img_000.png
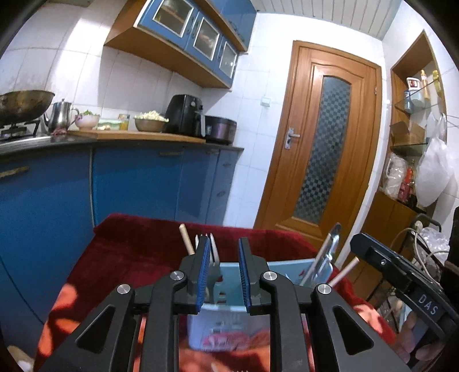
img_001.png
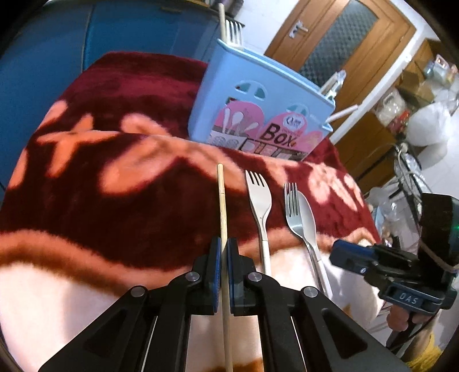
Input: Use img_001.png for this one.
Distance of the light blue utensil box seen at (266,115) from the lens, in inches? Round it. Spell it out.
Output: seven inches
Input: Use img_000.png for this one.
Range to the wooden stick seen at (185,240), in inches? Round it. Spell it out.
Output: seven inches
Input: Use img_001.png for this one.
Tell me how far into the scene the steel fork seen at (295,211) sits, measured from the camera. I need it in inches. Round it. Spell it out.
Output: seven inches
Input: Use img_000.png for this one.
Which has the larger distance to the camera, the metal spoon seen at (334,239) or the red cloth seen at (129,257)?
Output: the red cloth
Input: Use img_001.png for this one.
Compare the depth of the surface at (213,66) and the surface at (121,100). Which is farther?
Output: the surface at (121,100)
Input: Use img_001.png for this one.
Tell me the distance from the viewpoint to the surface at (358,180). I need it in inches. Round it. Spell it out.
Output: twenty-two inches
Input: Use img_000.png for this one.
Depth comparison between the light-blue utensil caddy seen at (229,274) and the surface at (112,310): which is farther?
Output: the light-blue utensil caddy seen at (229,274)
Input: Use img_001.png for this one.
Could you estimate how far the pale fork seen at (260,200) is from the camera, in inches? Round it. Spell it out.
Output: six inches
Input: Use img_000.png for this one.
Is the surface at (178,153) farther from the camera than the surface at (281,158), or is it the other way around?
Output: the surface at (281,158)
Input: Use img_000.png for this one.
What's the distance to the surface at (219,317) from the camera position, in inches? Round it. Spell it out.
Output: five inches
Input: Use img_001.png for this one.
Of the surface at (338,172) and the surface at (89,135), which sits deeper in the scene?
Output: the surface at (338,172)
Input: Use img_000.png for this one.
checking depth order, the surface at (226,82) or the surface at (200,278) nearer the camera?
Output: the surface at (200,278)
